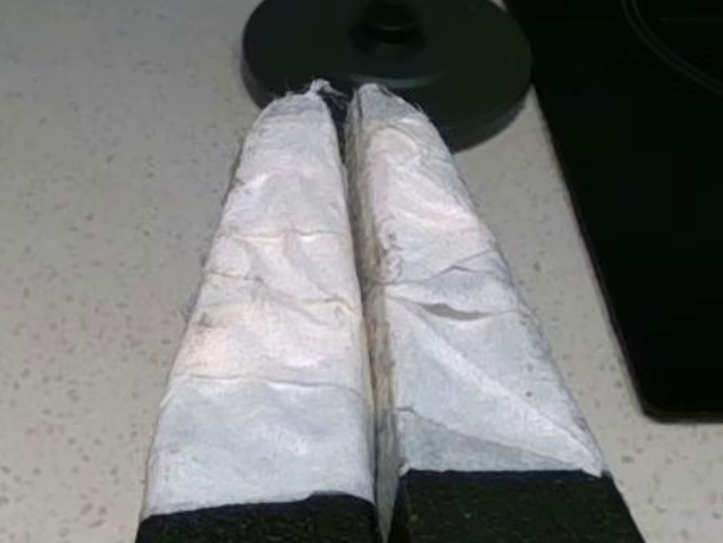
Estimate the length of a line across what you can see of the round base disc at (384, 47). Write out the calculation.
Physical size: about 14.1 cm
Edges: (251, 16), (528, 82)
Size in the image = sqrt((528 - 251)^2 + (82 - 16)^2) = 285 px
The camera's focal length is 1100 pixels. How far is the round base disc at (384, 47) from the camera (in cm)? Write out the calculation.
Depth = focal length * physical size / size in the image = 1100 * 14.1 / 285 = 54.4 cm
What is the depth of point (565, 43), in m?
0.554
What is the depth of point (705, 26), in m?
0.566
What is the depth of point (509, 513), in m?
0.079
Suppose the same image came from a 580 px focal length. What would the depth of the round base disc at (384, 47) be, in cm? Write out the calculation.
Depth = focal length * physical size / size in the image = 580 * 14.1 / 285 = 28.7 cm
